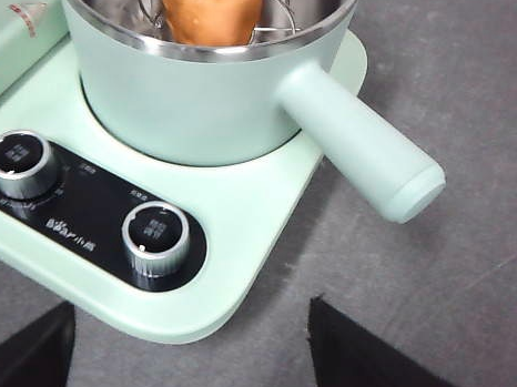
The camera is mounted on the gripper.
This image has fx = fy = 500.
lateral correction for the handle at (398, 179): 8.5cm to the right.
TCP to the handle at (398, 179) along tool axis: 9.1cm.
